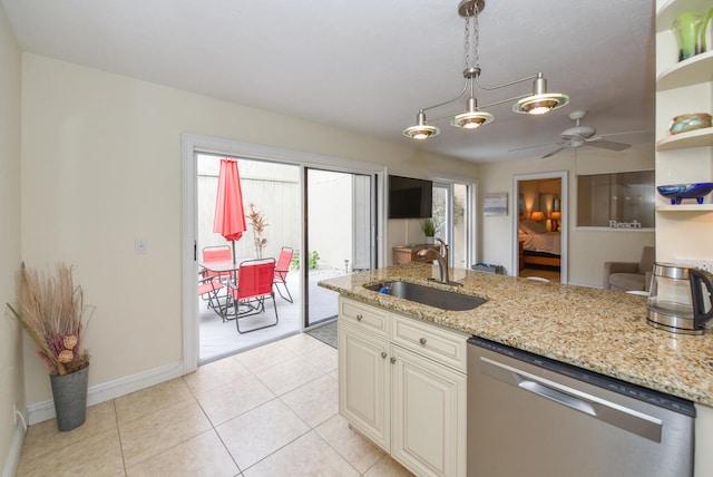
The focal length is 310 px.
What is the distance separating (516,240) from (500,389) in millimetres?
5380

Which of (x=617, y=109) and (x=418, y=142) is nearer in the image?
(x=617, y=109)

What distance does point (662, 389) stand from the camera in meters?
0.82

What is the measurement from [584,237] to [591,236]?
92mm

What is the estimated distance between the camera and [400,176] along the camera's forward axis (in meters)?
4.43

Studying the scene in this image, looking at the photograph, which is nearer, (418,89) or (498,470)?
(498,470)

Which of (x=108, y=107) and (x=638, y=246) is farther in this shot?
(x=638, y=246)

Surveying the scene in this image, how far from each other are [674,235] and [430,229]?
3.49 metres

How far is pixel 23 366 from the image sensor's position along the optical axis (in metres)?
1.98

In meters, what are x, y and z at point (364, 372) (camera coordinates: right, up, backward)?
(0.05, -0.74, -1.71)

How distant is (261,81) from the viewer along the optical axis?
7.85 ft

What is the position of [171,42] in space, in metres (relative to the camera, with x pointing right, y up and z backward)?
(-1.12, 1.18, -1.86)

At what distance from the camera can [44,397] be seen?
2.05 metres

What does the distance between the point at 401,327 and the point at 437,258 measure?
662 mm

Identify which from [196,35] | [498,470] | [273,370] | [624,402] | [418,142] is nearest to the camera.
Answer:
[624,402]

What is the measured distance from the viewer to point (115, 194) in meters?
2.26

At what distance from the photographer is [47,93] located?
201 cm

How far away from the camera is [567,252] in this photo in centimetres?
536

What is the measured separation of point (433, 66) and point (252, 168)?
483 cm

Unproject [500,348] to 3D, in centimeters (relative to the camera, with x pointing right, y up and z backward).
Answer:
(54, -41, -116)

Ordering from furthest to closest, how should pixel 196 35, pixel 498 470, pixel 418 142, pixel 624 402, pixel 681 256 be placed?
1. pixel 418 142
2. pixel 196 35
3. pixel 681 256
4. pixel 498 470
5. pixel 624 402

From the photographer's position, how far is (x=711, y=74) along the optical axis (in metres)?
1.25

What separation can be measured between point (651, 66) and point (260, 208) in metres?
5.78
